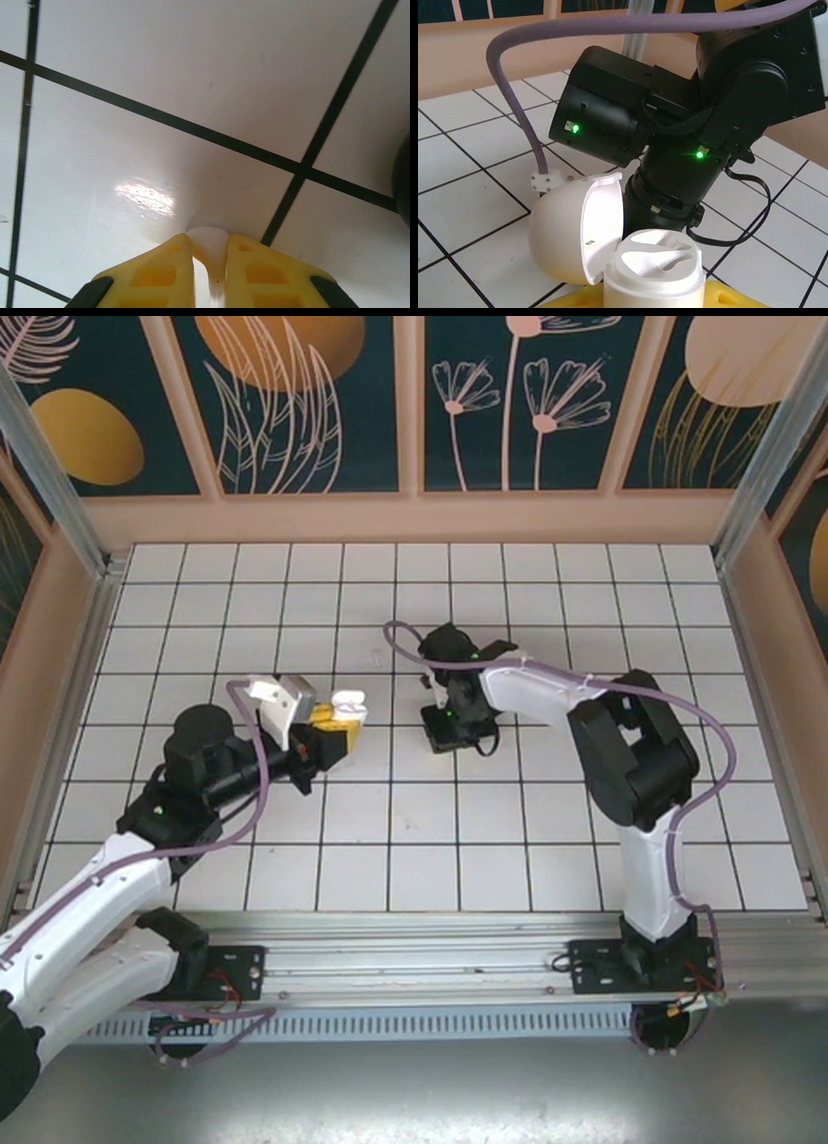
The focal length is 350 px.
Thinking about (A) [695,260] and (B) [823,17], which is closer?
(A) [695,260]

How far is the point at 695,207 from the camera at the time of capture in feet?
0.877

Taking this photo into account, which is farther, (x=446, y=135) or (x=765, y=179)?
(x=765, y=179)

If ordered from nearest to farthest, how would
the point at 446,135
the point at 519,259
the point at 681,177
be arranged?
1. the point at 681,177
2. the point at 519,259
3. the point at 446,135

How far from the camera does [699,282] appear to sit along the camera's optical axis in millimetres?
69

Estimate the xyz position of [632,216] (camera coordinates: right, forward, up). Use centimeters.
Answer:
(0.7, 26.9, -4.8)

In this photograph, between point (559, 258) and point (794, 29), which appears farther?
point (794, 29)

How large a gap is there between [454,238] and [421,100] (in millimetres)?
296

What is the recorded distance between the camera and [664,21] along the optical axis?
151mm

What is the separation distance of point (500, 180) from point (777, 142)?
0.584 m

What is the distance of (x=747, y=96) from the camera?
7.39 inches

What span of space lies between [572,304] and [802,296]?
40.4cm

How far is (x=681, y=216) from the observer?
0.855 ft

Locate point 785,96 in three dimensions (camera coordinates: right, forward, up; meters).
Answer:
(0.087, 0.184, 0.031)

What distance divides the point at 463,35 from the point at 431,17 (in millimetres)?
55

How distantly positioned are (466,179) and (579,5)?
0.459m

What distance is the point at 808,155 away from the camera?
720 millimetres

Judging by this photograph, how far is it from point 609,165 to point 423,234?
0.253m

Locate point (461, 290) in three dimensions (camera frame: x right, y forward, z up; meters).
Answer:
(-0.152, 0.327, -0.127)

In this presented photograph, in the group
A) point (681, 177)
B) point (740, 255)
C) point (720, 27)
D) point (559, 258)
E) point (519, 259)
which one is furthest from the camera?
point (740, 255)

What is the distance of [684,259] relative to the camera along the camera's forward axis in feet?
0.250

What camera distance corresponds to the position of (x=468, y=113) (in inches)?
22.39

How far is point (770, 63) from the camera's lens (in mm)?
185
